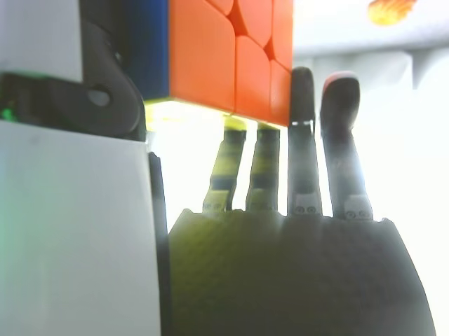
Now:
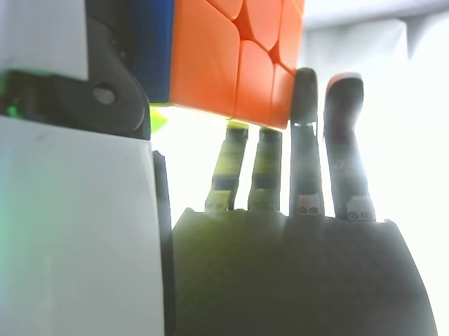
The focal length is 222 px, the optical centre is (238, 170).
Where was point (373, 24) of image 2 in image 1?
[379, 55]
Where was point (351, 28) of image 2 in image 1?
[357, 57]
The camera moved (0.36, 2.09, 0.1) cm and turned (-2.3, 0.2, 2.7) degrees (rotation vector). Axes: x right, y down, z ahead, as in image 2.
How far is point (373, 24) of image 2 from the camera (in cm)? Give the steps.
In image 1: (379, 55)
Lens distortion: too large to triangulate
Depth by eye ≈ 32.8 cm
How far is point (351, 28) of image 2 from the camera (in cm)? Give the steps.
In image 1: (357, 57)
Lens distortion: too large to triangulate
Depth by eye ≈ 34.1 cm
